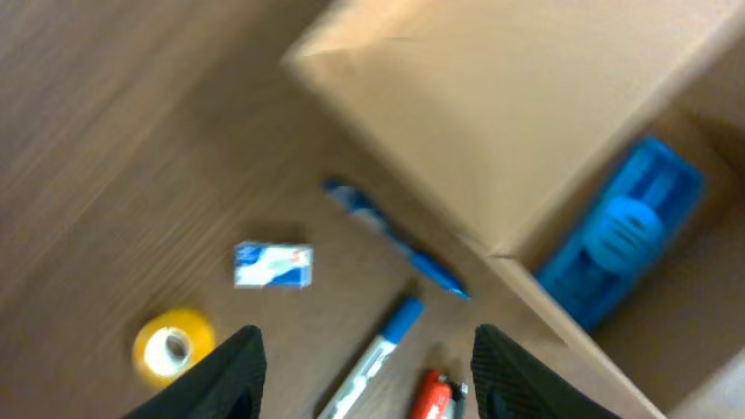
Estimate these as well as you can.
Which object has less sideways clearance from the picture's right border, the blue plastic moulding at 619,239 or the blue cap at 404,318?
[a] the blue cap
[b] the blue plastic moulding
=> [b] the blue plastic moulding
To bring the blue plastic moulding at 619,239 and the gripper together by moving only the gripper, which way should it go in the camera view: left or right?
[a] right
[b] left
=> [a] right
